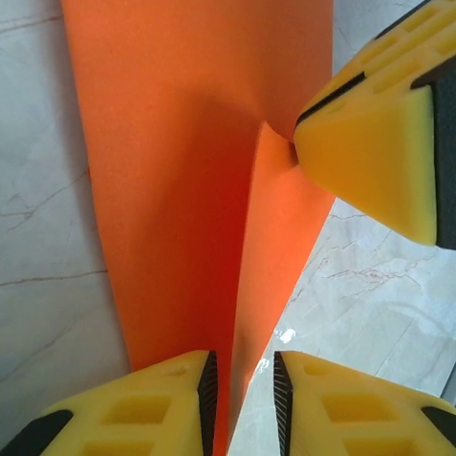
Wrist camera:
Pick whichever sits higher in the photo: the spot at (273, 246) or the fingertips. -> The spot at (273, 246)
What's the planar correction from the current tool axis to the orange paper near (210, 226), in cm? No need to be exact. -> Left by 1 cm; up by 3 cm
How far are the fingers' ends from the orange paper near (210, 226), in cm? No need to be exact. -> Roughly 4 cm
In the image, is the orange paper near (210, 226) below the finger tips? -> No
